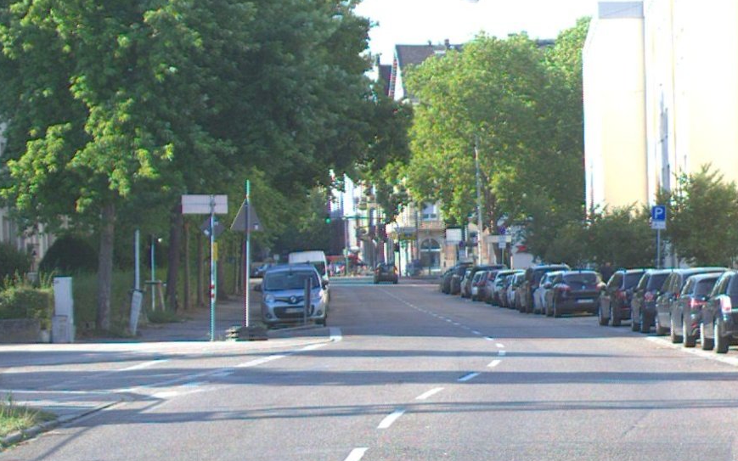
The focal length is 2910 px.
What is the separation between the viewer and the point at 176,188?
264 ft

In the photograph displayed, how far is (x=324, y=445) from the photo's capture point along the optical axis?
2397cm

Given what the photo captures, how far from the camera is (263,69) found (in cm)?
7042

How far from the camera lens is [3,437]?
87.7 feet

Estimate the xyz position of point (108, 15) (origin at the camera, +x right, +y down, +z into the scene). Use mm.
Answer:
(-6015, -4920, 67937)

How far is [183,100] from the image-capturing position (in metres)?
68.0

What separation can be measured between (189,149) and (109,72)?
2.71 metres

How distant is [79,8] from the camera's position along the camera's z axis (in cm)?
6863

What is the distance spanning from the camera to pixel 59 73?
68.8 m

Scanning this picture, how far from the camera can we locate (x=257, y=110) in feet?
231

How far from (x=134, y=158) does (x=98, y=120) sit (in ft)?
7.23

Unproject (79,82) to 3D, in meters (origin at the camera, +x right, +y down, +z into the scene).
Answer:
(-6.75, -3.42, 68.72)

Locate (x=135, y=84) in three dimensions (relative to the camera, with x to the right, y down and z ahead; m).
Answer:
(-5.46, -3.40, 68.91)

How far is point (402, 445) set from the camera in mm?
23505
